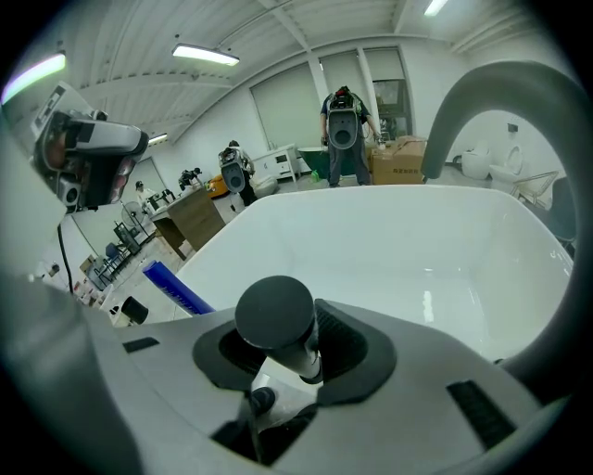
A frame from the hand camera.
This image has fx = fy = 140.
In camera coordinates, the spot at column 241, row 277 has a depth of 67.0 cm.
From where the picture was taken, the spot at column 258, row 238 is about 79.7 cm away.
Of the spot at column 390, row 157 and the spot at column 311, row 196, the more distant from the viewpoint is the spot at column 390, row 157.
